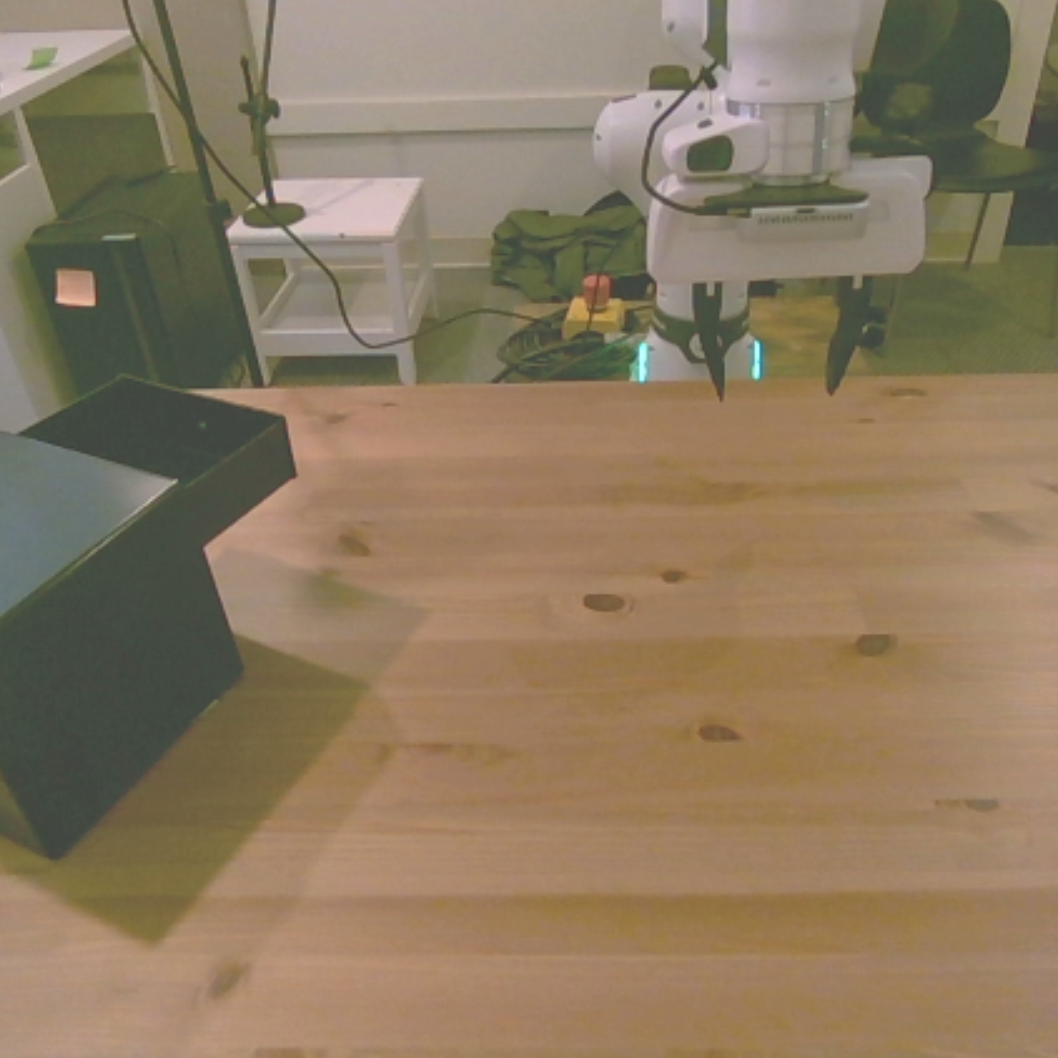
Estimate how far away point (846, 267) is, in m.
0.705
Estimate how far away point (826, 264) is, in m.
0.704
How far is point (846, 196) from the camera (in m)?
0.682
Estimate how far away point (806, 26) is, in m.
0.609
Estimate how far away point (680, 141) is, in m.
0.680
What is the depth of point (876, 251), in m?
0.699
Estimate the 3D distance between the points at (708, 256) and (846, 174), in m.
0.108
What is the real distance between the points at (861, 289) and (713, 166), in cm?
15.1
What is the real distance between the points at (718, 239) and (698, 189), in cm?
4.2
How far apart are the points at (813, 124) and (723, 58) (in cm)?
9.5
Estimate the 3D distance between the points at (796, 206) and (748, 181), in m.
0.040
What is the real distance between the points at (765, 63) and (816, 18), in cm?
3.9
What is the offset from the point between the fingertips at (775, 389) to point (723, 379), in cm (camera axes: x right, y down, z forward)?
-4.4, -0.7, -1.5
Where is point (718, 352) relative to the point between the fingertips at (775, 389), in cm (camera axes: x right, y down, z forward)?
-4.9, -2.7, -2.6
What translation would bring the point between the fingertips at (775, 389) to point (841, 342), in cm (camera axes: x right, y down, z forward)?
4.2, -3.4, -3.0
